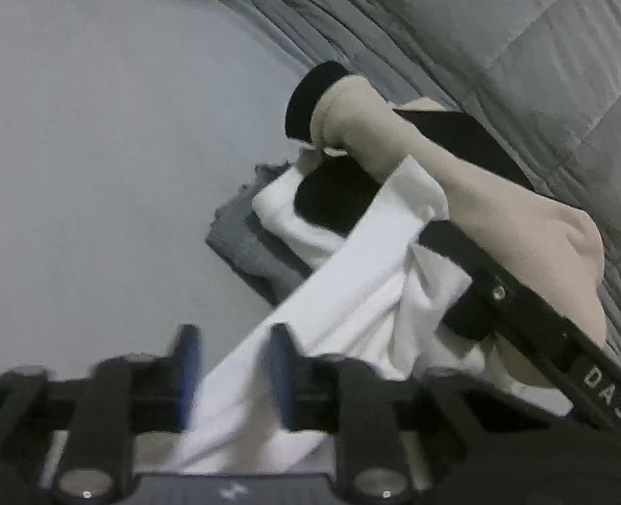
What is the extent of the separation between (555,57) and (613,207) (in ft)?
0.616

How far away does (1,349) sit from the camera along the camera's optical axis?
174mm

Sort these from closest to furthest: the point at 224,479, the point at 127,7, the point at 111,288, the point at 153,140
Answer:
the point at 224,479 → the point at 111,288 → the point at 153,140 → the point at 127,7

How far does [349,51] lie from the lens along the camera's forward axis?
62.1 centimetres

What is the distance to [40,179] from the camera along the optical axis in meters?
0.245

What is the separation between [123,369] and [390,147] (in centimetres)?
20.1

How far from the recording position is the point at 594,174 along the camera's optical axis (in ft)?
1.699

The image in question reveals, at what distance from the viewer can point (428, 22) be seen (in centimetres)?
56.1

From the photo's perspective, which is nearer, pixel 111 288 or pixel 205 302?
pixel 111 288

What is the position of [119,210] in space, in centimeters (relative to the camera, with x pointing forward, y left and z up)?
(27.5, 11.0, 2.3)

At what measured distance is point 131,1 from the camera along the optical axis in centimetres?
46.0

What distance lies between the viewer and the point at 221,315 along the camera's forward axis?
0.279 meters

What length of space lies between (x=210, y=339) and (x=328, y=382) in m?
0.168

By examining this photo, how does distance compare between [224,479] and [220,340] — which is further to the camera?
[220,340]

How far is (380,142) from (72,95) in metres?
0.212

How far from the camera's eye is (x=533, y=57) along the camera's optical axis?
0.527 m

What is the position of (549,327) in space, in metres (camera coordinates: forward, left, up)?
(0.156, -0.081, -0.026)

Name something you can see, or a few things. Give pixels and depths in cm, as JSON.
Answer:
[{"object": "small folded dark grey cloth", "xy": [245, 241], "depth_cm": 30.3}, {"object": "beige fleece sleeve", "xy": [509, 213], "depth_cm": 24.8}]
